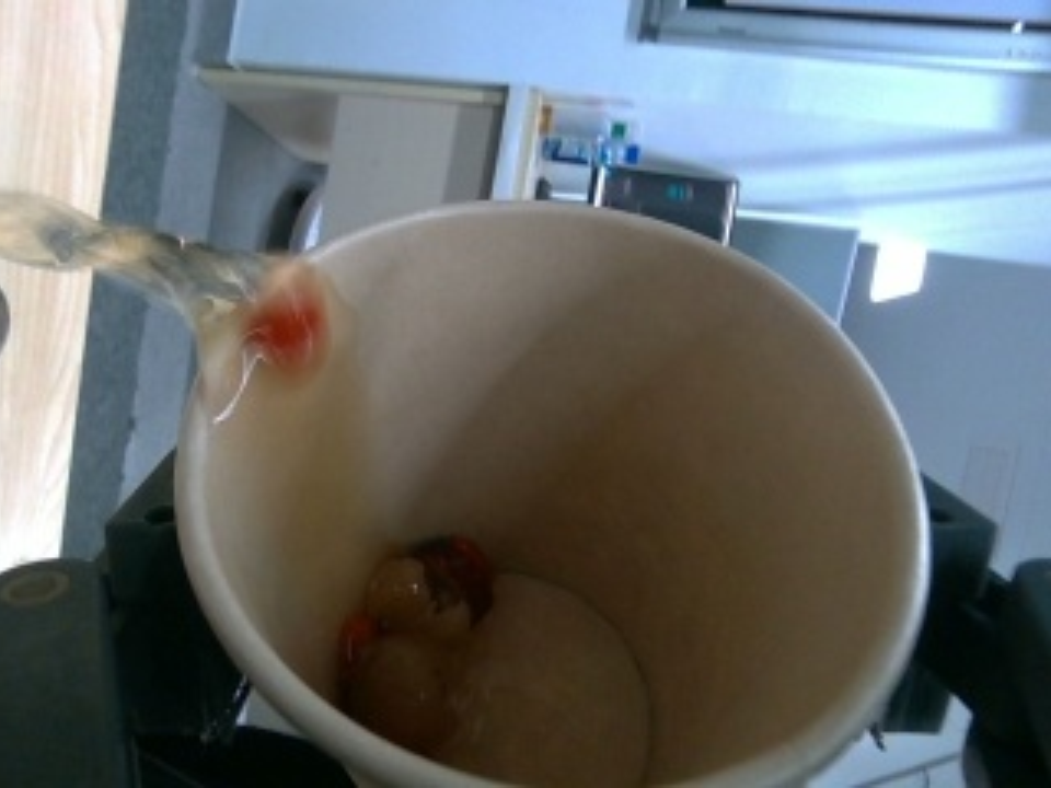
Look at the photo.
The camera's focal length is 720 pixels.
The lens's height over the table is 28.5 cm.
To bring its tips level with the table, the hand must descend 27.9 cm.
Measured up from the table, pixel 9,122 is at 0.0 cm.
